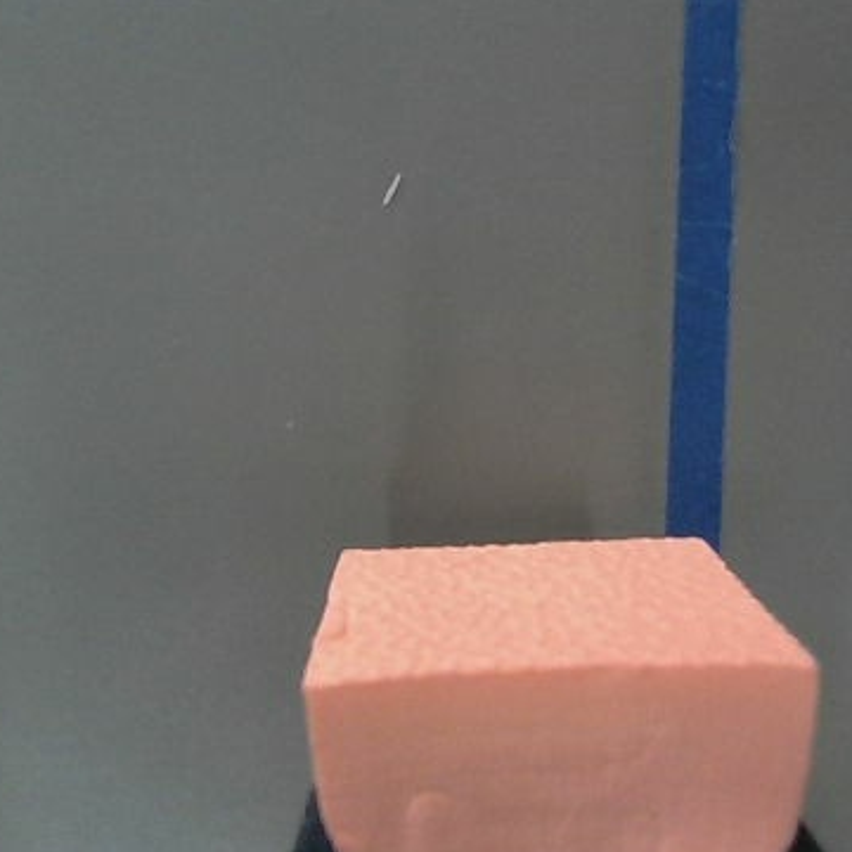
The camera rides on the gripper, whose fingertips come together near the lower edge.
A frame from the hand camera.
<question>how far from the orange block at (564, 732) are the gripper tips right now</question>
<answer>approx. 37 mm</answer>
